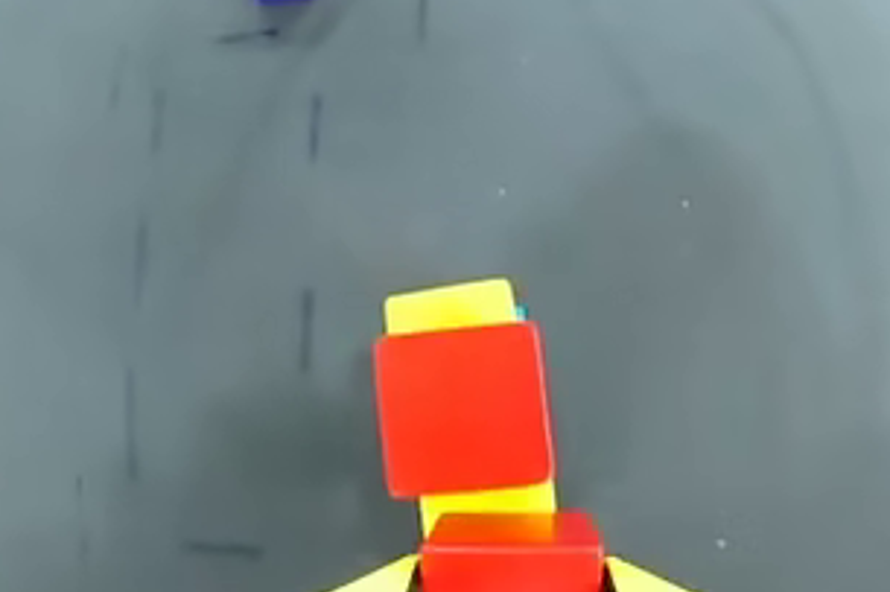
the red cube near 465,424 physical width: 30 millimeters
the red cube near 465,424 camera distance: 110 millimeters
